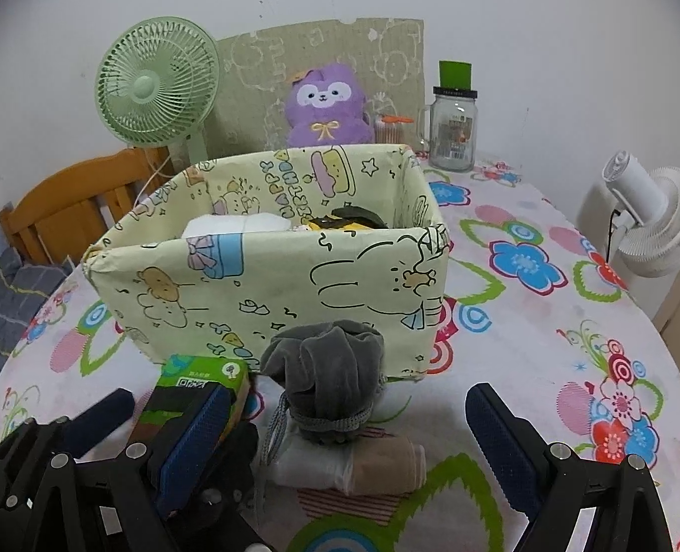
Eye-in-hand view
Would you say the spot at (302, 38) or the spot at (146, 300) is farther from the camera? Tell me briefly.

I'd go with the spot at (302, 38).

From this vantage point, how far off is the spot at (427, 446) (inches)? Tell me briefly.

I'd estimate 5 inches.

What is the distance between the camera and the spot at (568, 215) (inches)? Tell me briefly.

It's 24 inches away.

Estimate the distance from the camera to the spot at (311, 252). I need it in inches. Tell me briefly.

About 5 inches from the camera.

